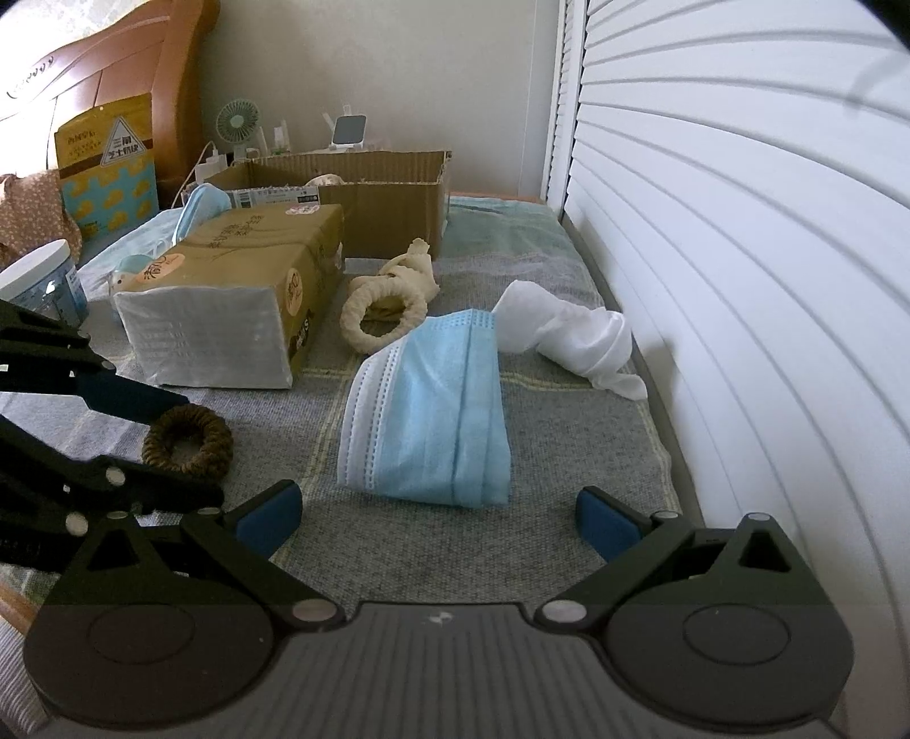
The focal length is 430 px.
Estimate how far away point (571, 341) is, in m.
0.20
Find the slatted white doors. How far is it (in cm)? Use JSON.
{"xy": [740, 227], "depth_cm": 13.8}
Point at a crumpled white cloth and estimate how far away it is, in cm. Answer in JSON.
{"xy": [569, 335], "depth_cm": 19.9}
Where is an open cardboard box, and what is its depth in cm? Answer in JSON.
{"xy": [387, 198], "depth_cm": 28.7}
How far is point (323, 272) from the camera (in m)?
0.24
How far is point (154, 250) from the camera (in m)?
0.38
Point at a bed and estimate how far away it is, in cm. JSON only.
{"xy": [569, 455], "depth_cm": 17.4}
